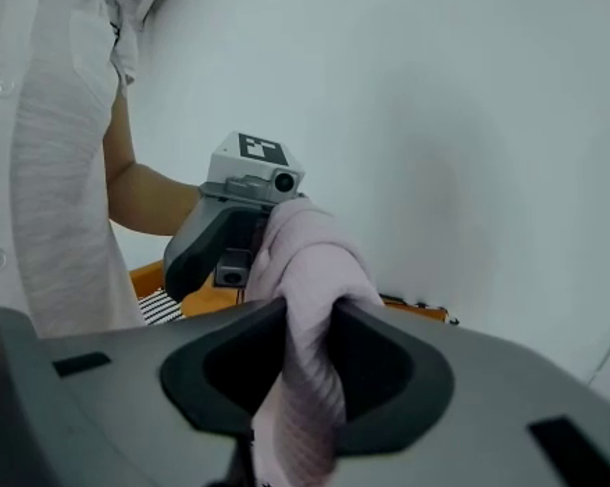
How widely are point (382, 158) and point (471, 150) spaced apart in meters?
0.224

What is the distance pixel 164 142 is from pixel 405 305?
1.642m

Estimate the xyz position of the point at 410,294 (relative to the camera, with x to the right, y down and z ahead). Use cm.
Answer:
(31.4, 16.4, 60.0)

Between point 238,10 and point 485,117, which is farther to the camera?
point 238,10

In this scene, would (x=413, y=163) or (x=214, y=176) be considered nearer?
(x=214, y=176)

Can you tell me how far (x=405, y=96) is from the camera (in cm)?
40.6

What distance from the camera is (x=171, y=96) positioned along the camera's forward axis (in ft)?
3.325

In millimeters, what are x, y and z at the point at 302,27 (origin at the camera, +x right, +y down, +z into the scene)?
(-14, -702, 462)

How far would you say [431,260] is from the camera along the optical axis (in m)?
0.528

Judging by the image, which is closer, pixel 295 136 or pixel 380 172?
pixel 380 172

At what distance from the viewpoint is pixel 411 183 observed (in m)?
0.485

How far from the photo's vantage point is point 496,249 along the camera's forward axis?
16.29 inches

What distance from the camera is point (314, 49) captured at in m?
0.478

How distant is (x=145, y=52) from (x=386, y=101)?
2.295m

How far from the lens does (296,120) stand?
614 millimetres

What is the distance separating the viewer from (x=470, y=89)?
0.313 m

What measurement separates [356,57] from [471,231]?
55.9 cm
